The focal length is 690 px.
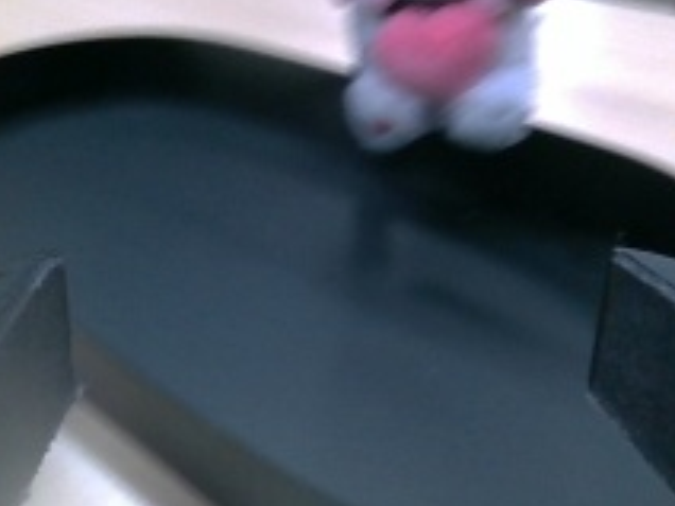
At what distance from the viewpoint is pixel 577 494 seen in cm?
15.2

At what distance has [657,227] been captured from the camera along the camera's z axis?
212 mm

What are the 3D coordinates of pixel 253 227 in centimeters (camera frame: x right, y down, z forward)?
(-2.8, -0.8, 22.7)

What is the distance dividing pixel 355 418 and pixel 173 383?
0.046 meters

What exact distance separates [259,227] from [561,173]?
0.323ft

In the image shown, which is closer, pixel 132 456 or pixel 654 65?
pixel 132 456

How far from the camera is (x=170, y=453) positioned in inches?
5.79

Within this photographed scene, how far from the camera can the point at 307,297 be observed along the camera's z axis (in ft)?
0.654

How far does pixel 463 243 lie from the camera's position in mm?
225

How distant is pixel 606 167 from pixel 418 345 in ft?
0.277

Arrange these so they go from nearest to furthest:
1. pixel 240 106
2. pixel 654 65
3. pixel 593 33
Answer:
pixel 240 106 → pixel 654 65 → pixel 593 33

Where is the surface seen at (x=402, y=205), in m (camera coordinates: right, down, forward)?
(0.022, -0.017, 0.242)

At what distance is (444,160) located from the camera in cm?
25.3

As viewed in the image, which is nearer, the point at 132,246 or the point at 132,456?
the point at 132,456

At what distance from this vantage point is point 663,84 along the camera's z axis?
0.360 metres

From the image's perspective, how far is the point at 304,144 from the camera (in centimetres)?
27.5

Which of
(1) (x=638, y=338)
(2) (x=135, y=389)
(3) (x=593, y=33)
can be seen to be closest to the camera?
(1) (x=638, y=338)

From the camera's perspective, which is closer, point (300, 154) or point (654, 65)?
point (300, 154)

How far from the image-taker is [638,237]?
21.8 centimetres

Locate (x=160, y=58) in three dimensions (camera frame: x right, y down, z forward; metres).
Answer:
(-0.078, -0.086, 0.299)

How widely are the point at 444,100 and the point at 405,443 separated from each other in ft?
0.342

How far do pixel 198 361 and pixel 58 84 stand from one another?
17.6 centimetres

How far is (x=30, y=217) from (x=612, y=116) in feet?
0.837
